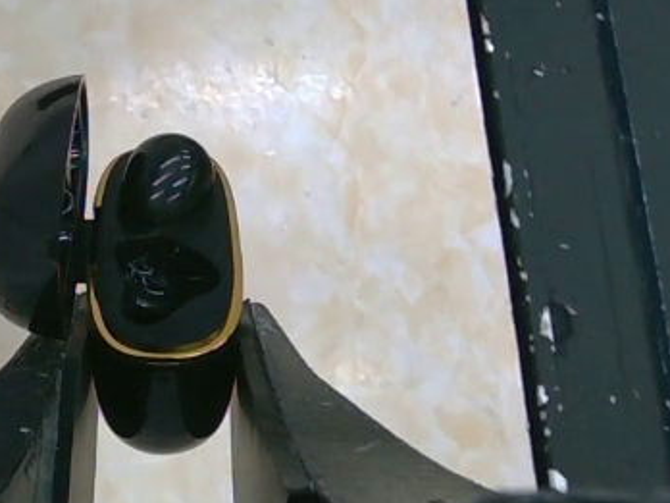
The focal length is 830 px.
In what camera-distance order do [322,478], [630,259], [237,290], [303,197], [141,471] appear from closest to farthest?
[322,478], [237,290], [141,471], [303,197], [630,259]

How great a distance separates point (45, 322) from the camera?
112mm

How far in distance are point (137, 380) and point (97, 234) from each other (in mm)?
23

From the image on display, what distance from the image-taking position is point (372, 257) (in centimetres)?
34.6

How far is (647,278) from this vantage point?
1.287 ft

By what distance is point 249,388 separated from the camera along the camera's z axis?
0.338 ft

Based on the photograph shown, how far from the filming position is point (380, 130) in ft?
1.165

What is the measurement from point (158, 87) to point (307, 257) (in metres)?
0.089

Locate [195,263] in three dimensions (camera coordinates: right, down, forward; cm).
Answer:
(-2.0, 0.2, 11.9)

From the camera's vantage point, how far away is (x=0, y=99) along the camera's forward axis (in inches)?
11.62

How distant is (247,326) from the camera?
0.414ft

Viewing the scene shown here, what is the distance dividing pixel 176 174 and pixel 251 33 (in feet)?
0.735

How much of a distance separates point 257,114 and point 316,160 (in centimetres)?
3.1

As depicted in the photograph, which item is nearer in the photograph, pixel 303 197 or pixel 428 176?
pixel 303 197

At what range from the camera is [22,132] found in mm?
121

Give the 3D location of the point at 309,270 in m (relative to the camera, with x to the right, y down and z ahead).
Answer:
(-0.012, 0.007, 0.335)

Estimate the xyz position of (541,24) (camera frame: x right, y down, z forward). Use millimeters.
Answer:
(89, -101, 391)

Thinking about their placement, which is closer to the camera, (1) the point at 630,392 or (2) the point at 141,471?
(2) the point at 141,471

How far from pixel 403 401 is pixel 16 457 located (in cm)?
27.6

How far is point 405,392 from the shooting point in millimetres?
344

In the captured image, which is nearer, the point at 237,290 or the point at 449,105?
the point at 237,290

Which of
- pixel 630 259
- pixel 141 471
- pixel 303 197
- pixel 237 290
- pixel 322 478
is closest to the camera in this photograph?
pixel 322 478

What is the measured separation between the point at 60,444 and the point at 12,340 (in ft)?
0.706
